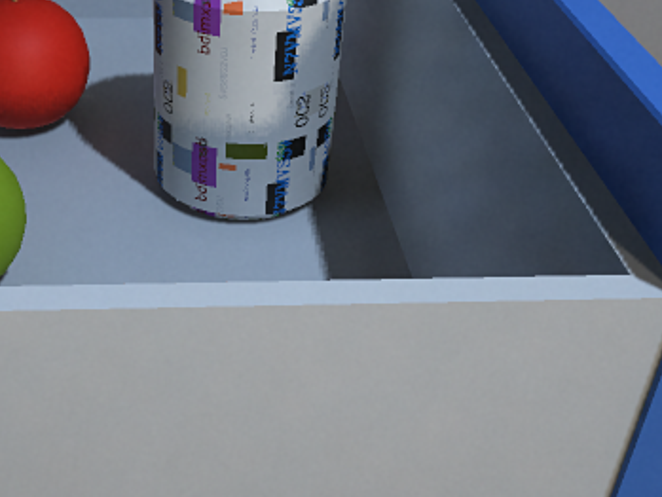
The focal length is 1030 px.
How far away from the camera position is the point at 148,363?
0.688 ft

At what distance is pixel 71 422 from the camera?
8.51 inches

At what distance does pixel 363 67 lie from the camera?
19.01 inches

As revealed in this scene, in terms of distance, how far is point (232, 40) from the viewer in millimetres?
372

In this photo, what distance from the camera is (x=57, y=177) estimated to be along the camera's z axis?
0.439 m

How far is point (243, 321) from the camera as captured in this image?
20.7cm

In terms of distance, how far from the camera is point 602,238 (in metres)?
0.239

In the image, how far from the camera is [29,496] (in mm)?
227
